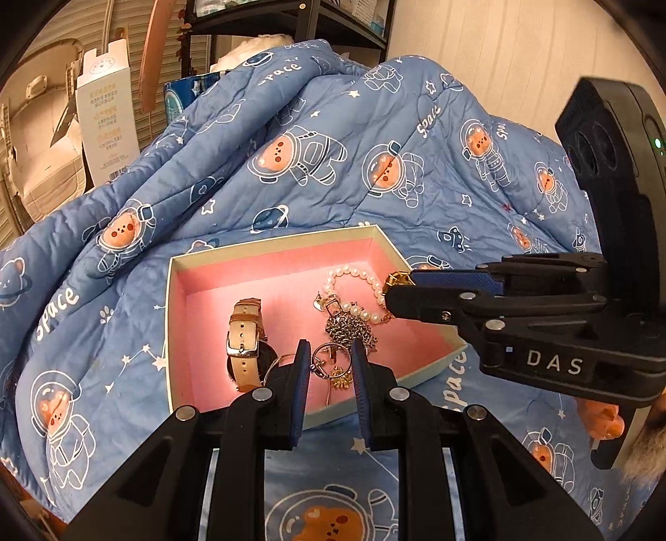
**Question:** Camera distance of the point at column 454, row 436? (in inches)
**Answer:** approximately 2.4 in

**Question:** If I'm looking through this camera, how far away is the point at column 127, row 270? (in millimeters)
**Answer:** approximately 216 mm

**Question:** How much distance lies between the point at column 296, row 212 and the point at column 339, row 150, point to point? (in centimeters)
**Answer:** approximately 9.4 cm

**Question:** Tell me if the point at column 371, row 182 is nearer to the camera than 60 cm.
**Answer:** yes

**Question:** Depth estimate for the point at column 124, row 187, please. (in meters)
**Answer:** approximately 0.208 m

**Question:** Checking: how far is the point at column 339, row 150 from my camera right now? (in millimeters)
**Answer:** approximately 279 mm

